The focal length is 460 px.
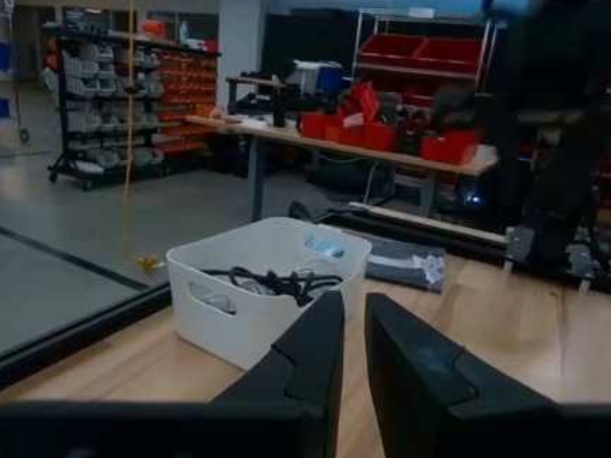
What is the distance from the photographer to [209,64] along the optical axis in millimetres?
4622

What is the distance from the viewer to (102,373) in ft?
1.28

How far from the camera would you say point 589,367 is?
0.48 meters

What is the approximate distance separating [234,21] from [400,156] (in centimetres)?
380.4

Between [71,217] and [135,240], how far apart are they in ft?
1.71

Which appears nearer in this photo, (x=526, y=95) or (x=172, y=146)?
(x=526, y=95)

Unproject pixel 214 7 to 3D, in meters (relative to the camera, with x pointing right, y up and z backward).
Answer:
(-1.010, 2.468, -5.177)

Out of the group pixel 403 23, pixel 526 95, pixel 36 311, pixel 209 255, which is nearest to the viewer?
pixel 526 95

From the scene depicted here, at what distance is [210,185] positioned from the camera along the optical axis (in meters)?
4.19

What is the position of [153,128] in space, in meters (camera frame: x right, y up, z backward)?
(-1.345, 0.893, -4.129)

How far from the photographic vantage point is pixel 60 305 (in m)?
1.98

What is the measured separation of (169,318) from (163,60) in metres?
4.15

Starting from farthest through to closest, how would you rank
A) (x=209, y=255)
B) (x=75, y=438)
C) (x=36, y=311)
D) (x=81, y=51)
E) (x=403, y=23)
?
(x=403, y=23), (x=81, y=51), (x=36, y=311), (x=209, y=255), (x=75, y=438)

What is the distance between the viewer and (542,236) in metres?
0.67

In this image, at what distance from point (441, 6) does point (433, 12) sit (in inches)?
5.19

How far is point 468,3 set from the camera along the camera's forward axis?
4.56 m

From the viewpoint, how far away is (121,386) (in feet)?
1.24

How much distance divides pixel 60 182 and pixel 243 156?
1.63 m

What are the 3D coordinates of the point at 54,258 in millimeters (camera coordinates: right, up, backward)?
(-1295, -154, -2396)

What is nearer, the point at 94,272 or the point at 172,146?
the point at 94,272

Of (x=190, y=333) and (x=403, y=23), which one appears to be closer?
(x=190, y=333)

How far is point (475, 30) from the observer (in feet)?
15.17

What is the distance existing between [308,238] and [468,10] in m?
4.82
